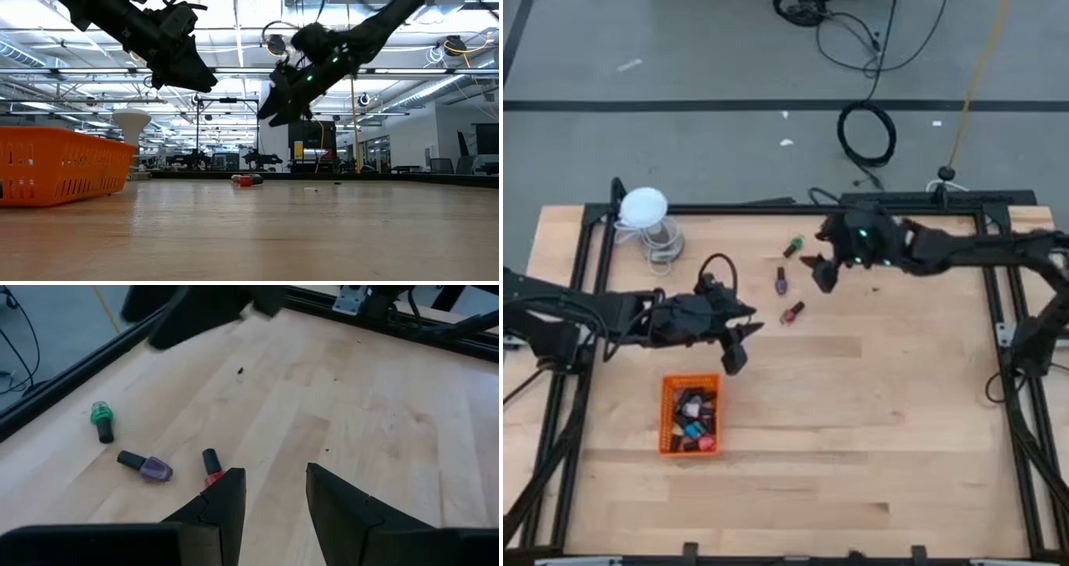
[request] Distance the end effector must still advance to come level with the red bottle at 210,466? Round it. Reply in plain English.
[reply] That'd be 15 centimeters.
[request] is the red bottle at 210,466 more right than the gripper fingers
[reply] No
